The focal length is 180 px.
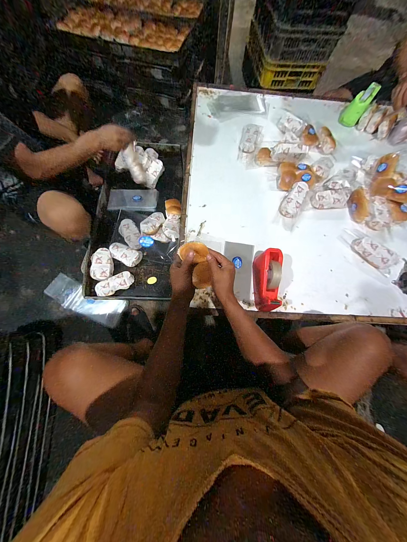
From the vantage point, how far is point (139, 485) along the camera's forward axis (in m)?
0.187

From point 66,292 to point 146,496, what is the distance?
91.1cm

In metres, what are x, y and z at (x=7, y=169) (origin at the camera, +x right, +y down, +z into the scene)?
(-0.658, -0.342, 0.610)

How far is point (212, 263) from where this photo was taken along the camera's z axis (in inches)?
18.39

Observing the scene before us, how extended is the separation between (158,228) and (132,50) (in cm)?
124.3

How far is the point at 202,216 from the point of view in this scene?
2.442ft

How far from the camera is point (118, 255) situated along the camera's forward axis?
0.767 meters

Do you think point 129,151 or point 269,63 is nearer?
point 129,151

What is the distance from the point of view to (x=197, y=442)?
0.243 m

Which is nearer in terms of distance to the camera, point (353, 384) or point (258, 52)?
point (353, 384)

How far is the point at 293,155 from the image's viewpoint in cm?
76.6

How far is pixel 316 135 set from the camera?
34.43 inches

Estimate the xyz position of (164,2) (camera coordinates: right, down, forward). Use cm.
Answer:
(-28.4, -196.6, 133.0)

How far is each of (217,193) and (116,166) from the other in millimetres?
559

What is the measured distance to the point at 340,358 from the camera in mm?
449

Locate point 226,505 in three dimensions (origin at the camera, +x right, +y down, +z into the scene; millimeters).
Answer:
(20, 205, 158)

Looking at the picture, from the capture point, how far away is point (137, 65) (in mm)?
1153

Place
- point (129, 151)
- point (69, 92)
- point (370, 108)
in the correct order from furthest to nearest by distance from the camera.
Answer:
point (370, 108) → point (69, 92) → point (129, 151)

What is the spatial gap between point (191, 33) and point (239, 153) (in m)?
0.973

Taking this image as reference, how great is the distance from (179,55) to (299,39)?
75.7 centimetres

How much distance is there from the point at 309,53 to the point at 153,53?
1006 mm

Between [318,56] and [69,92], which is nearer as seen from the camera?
[69,92]

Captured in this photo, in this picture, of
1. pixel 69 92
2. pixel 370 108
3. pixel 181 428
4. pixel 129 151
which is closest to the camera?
pixel 181 428
